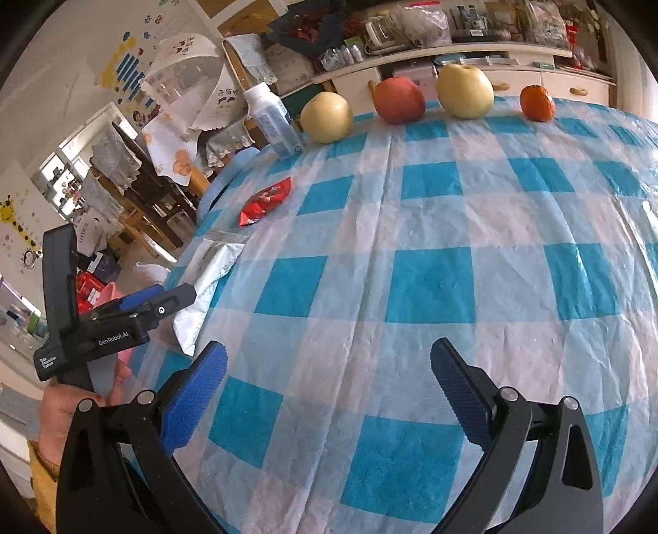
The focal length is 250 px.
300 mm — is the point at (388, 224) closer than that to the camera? Yes
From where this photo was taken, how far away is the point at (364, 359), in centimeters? 14.2
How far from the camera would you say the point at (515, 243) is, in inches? 5.4
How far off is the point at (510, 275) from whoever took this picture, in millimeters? 129
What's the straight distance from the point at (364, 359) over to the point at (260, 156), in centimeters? 45.9
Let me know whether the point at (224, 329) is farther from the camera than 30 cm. No
